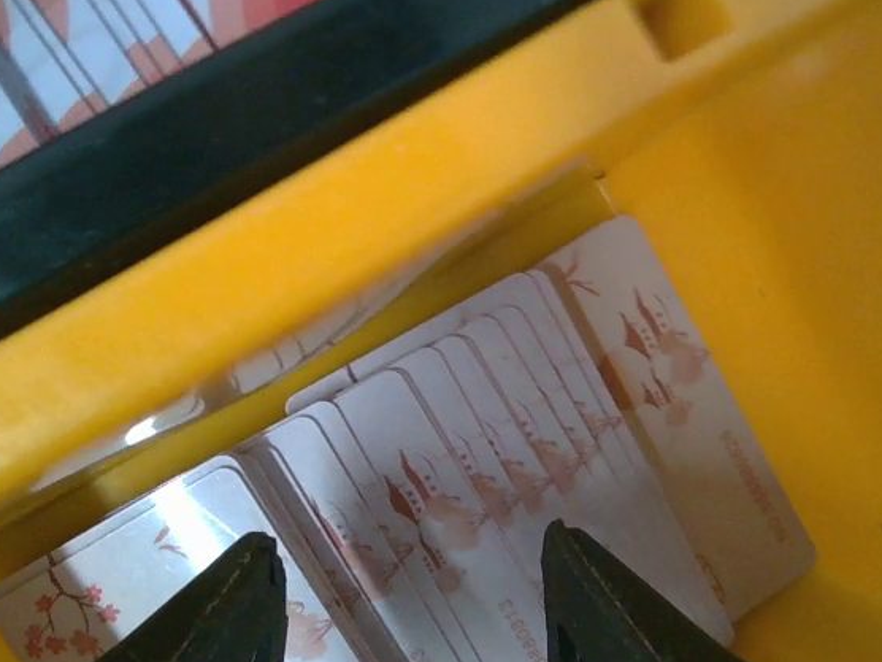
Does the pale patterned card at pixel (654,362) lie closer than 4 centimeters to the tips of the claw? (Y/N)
N

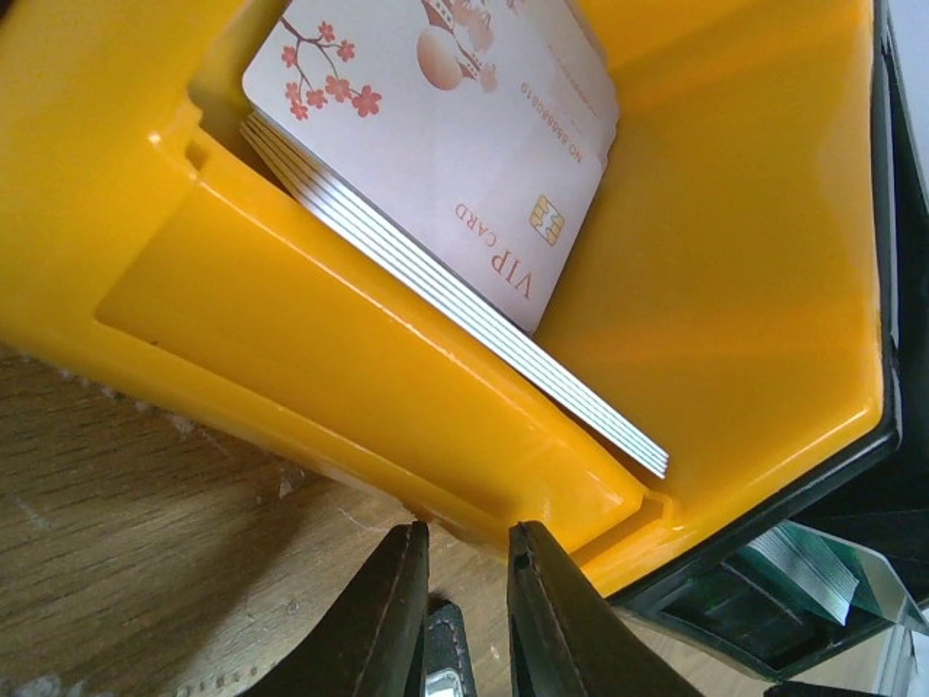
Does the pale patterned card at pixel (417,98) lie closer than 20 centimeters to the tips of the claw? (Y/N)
Y

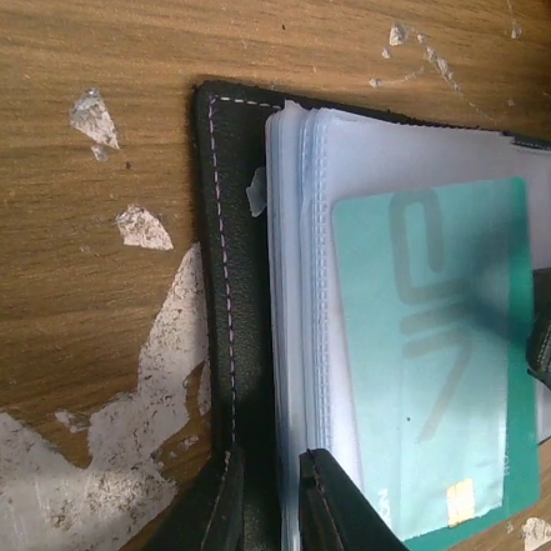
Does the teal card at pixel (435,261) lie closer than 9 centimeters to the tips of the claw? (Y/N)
Y

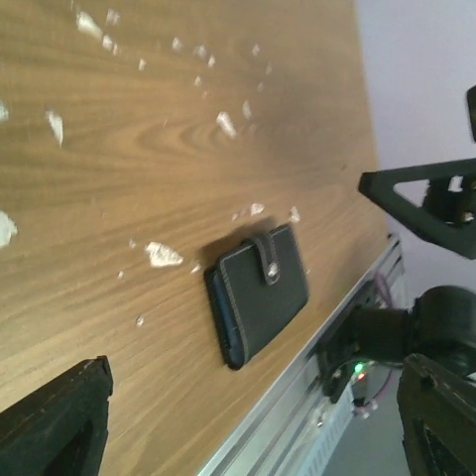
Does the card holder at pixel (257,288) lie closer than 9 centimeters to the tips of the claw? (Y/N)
N

